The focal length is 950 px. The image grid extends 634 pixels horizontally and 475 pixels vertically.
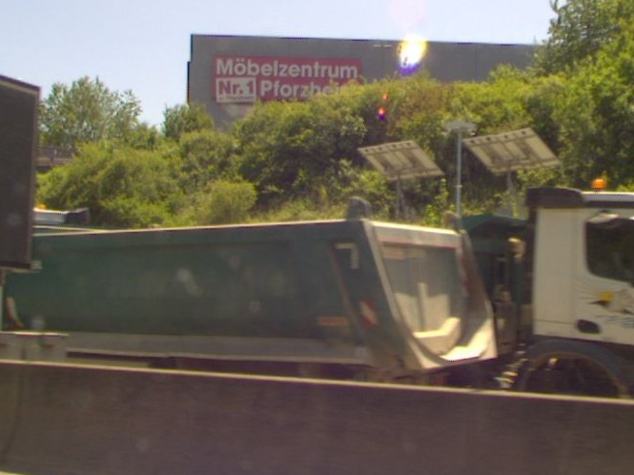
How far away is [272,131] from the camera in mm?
45813

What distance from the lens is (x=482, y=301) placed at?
1176cm

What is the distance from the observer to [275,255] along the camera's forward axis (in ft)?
34.8

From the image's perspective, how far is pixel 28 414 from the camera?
25.6 feet

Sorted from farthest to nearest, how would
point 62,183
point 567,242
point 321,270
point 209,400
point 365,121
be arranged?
point 62,183 > point 365,121 > point 567,242 > point 321,270 > point 209,400

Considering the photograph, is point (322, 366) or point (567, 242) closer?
point (322, 366)

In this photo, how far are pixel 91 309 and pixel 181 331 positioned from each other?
1445mm

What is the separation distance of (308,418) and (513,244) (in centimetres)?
727

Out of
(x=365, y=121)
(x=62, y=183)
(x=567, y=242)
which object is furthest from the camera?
(x=62, y=183)

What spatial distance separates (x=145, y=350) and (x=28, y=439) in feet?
12.8

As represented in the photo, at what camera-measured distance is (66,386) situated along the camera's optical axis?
759 cm

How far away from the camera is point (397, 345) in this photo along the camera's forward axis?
9.84m

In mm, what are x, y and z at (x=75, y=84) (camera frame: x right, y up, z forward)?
(-18244, 11040, 72350)

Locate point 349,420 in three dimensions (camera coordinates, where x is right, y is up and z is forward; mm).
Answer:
(215, -1160, 6215)

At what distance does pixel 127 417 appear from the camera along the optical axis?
722 centimetres

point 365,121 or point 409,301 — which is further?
point 365,121

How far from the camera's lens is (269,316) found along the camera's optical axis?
35.2 ft

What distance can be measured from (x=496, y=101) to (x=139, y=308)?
3149 centimetres

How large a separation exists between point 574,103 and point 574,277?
87.4 ft

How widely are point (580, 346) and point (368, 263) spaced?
3192 millimetres

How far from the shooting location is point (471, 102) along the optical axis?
137ft

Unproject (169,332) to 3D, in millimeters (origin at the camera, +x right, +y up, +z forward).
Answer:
(-1802, -1118, 11665)

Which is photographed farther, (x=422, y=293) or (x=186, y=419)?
(x=422, y=293)
